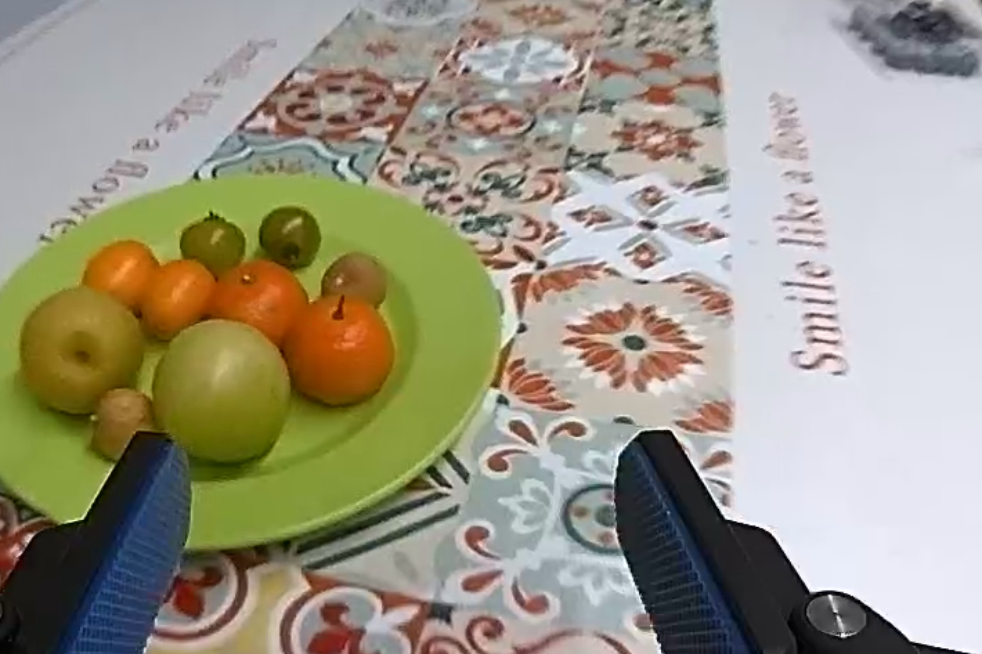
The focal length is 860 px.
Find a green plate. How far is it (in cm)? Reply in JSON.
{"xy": [332, 459], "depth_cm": 28.4}
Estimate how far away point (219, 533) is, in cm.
25.1
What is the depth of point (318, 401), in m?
0.309
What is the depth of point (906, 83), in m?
0.557
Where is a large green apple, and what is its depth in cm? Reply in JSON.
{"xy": [217, 385], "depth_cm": 27.6}
